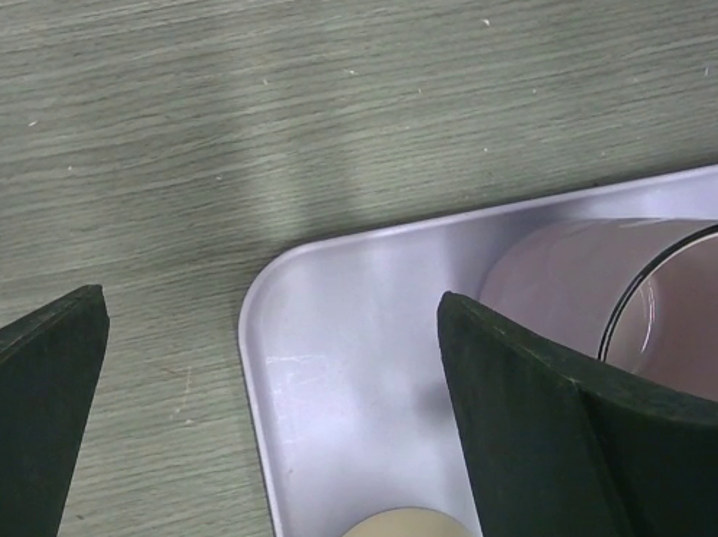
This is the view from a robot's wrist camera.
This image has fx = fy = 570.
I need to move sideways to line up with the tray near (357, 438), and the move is four centimetres to the right.
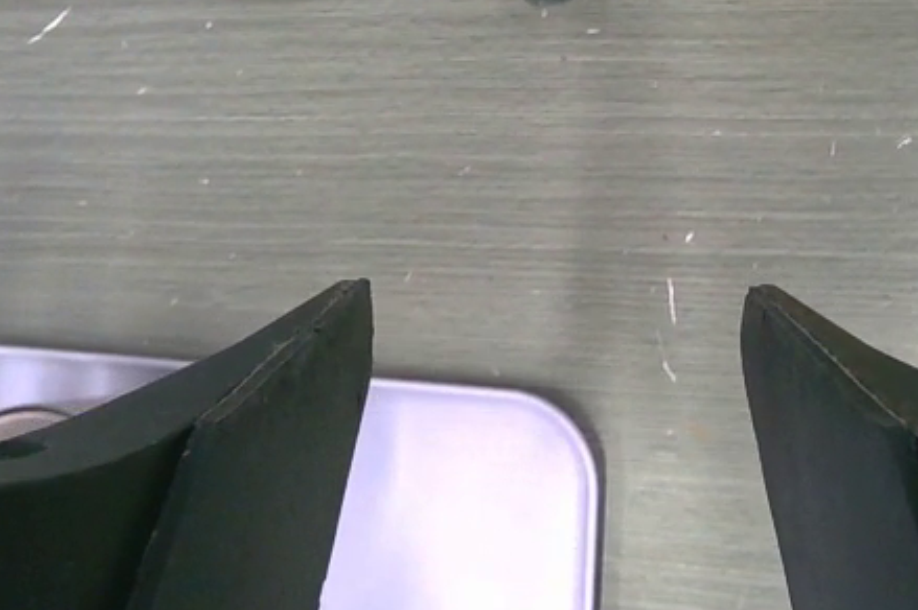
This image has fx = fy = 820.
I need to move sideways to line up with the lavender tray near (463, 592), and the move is four centimetres to the left.
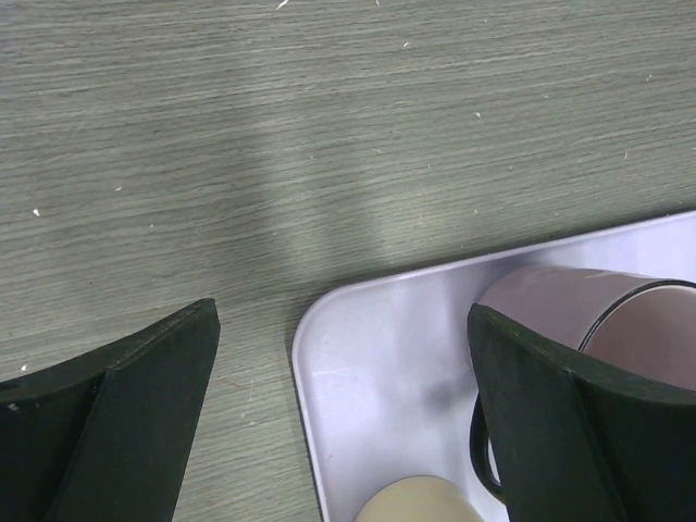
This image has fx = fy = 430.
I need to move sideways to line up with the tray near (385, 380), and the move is two centimetres to the right.
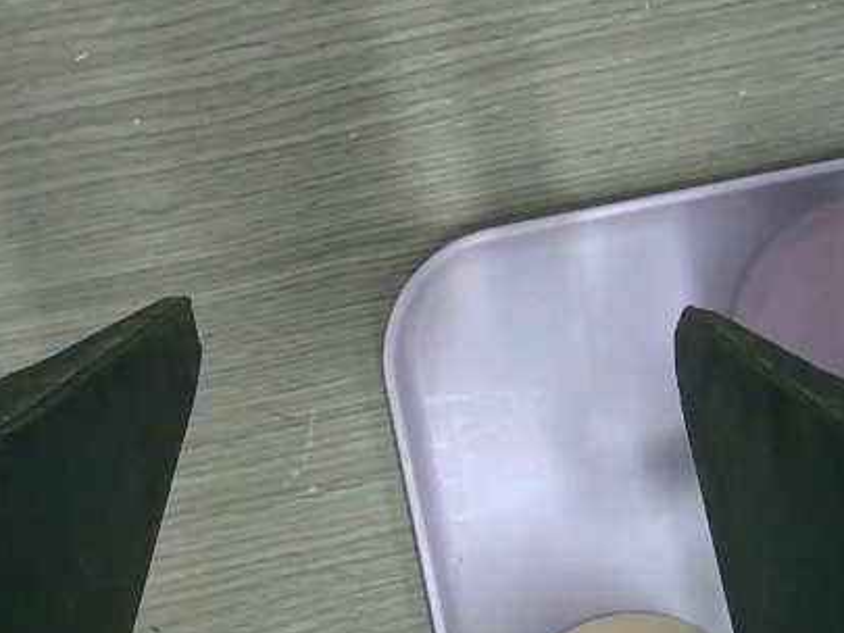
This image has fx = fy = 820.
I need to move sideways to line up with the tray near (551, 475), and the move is three centimetres to the right.
